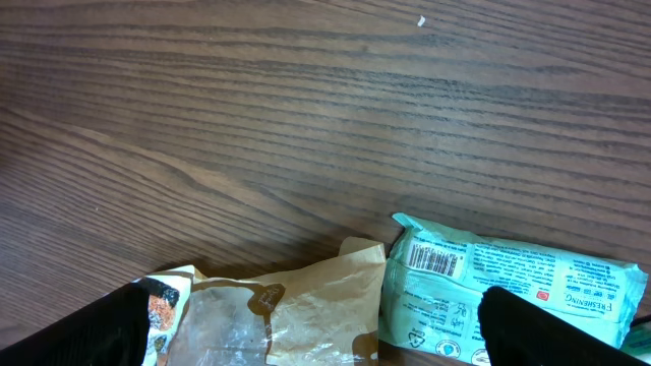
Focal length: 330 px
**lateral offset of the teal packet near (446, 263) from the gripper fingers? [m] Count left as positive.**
-0.067

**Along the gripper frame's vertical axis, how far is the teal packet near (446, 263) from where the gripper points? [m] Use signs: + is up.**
-0.044

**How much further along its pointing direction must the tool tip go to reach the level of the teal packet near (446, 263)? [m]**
0.073

